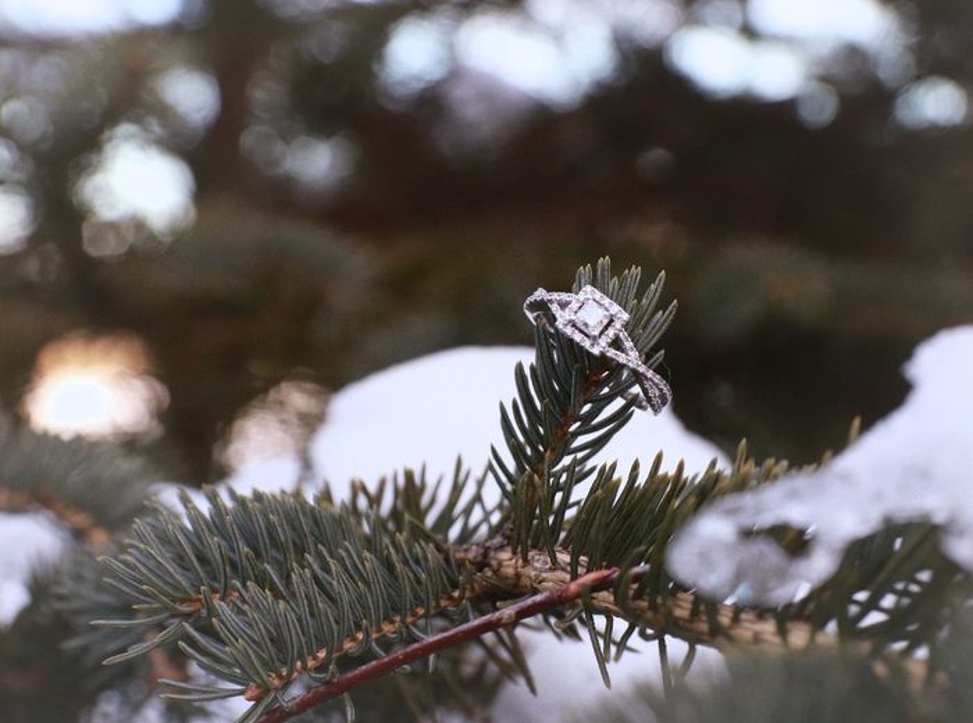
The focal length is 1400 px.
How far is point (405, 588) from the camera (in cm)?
17.4
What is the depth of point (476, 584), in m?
0.18
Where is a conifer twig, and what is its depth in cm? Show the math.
Location: (446, 640)
Opposite edges: (260, 720), (616, 570)
Size in the image = √((616 − 260)² + (720 − 570)²) = 386 px
Real size ≈ 4.5 cm
Distance = focal length × real size / size in the image = 1400 × 4.5 / 386 = 16.3 cm
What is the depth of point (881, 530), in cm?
15.4
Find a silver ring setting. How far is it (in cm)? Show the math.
Location: (598, 335)
Opposite edges: (538, 289), (672, 396)
Size in the image = √((672 − 538)² + (396 − 289)²) = 171 px
Real size ≈ 2.1 cm
Distance = focal length × real size / size in the image = 1400 × 2.1 / 171 = 17.2 cm
